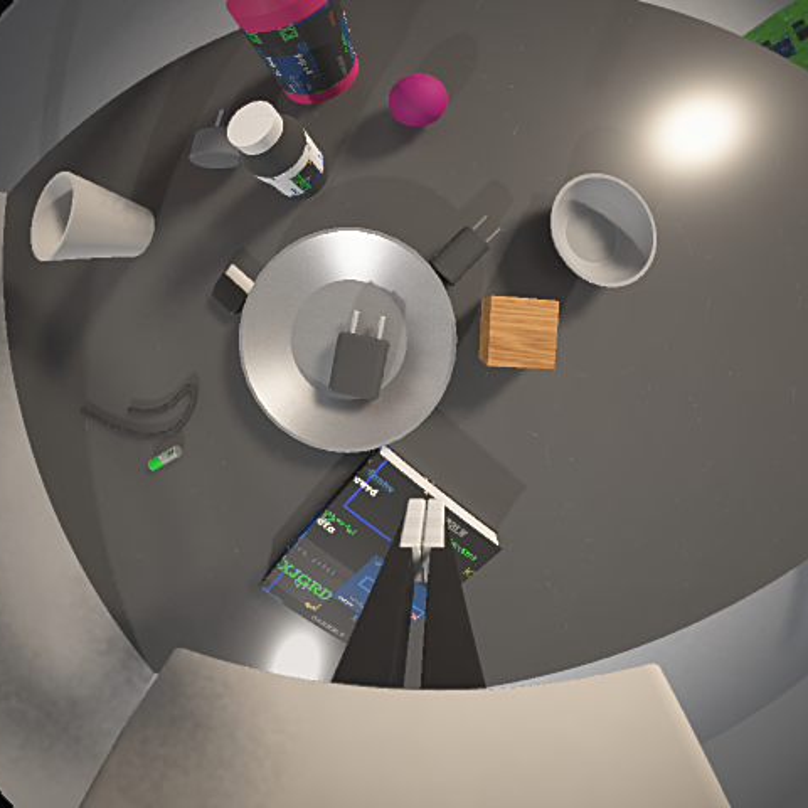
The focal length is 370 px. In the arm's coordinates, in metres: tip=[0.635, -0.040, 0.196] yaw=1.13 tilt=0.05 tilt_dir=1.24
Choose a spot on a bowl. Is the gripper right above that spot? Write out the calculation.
Bowl: at (603, 229)
Going straight down, the gripper lands at: (428, 419)
Gap right in the picture ≈ 0.136 m
Gap up in the picture ≈ 0.150 m
Picture right, in the arm's axes = (cos(yaw), sin(yaw)) = (cos(1.13), sin(1.13)) = (0.427, 0.904)
Picture up, in the arm's axes = (-sin(yaw), cos(yaw)) = (-0.904, 0.427)
Move = gap right × picture right + gap up × picture up = 0.136 × (0.427, 0.904) + 0.150 × (-0.904, 0.427) = (-0.078, 0.187) m
Goal = tip + move = (0.635, -0.040) + (-0.078, 0.187) = (0.557, 0.147) m
Length of the move = √((-0.078)² + 0.187²) = 0.203 m
Lined up (within 0.02 m)? 0.203 ≥ 0.02, so no
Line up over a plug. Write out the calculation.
Plug: at (233, 290)
Going straight down, the gripper lands at: (428, 419)
Gap right in the picture ≈ -0.148 m
Gap up in the picture ≈ 0.106 m
Picture right, in the arm's axes = (cos(yaw), sin(yaw)) = (cos(1.13), sin(1.13)) = (0.427, 0.904)
Picture up, in the arm's axes = (-sin(yaw), cos(yaw)) = (-0.904, 0.427)
Move = gap right × picture right + gap up × picture up = -0.148 × (0.427, 0.904) + 0.106 × (-0.904, 0.427) = (-0.159, -0.089) m
Goal = tip + move = (0.635, -0.040) + (-0.159, -0.089) = (0.476, -0.129) m
Length of the move = √((-0.159)² + (-0.089)²) = 0.182 m
Already lined up (within 0.02 m)? 0.182 ≥ 0.02, so no
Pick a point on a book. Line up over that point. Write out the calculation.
Book: at (361, 542)
Going straight down, the gripper lands at: (428, 419)
Gap right in the picture ≈ -0.057 m
Gap up in the picture ≈ -0.093 m
Picture right, in the arm's axes = (cos(yaw), sin(yaw)) = (cos(1.13), sin(1.13)) = (0.427, 0.904)
Picture up, in the arm's axes = (-sin(yaw), cos(yaw)) = (-0.904, 0.427)
Move = gap right × picture right + gap up × picture up = -0.057 × (0.427, 0.904) + (-0.093) × (-0.904, 0.427) = (0.060, -0.091) m
Goal = tip + move = (0.635, -0.040) + (0.060, -0.091) = (0.695, -0.131) m
Length of the move = √(0.060² + (-0.091)²) = 0.109 m
Already lined up (within 0.02 m)? 0.109 ≥ 0.02, so no
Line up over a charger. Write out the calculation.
Charger: at (359, 362)
Going straight down, the gripper lands at: (428, 419)
Gap right in the picture ≈ -0.046 m
Gap up in the picture ≈ 0.048 m
Picture right, in the arm's axes = (cos(yaw), sin(yaw)) = (cos(1.13), sin(1.13)) = (0.427, 0.904)
Picture up, in the arm's axes = (-sin(yaw), cos(yaw)) = (-0.904, 0.427)
Move = gap right × picture right + gap up × picture up = -0.046 × (0.427, 0.904) + 0.048 × (-0.904, 0.427) = (-0.063, -0.021) m
Goal = tip + move = (0.635, -0.040) + (-0.063, -0.021) = (0.572, -0.061) m
Length of the move = √((-0.063)² + (-0.021)²) = 0.066 m
Already lined up (within 0.02 m)? 0.066 ≥ 0.02, so no
